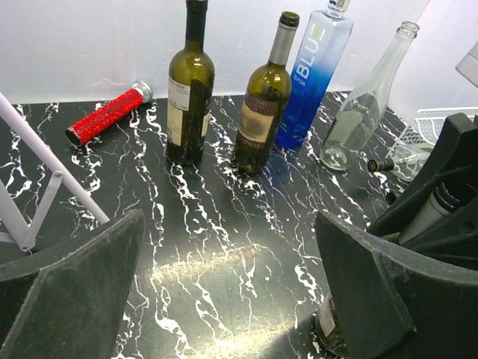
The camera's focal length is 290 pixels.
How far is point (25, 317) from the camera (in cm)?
6.4
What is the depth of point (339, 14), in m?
0.49
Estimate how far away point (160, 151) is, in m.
0.60
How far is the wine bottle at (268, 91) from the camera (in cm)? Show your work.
Physical span ≈ 6.8 cm
Opposite edges: (248, 85), (287, 98)
Span in the image = √((287 - 248)² + (98 - 85)²) = 41 px
Depth = focal length · physical span / span in the image = 290 · 6.8 / 41 = 48.1 cm
